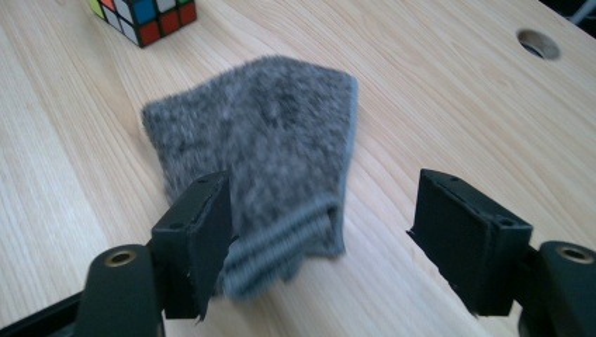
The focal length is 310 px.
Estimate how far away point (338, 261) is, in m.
0.176
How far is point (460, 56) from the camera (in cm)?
29.2
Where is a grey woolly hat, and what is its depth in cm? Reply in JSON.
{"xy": [260, 148], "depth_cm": 16.4}
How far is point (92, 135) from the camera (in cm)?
18.7
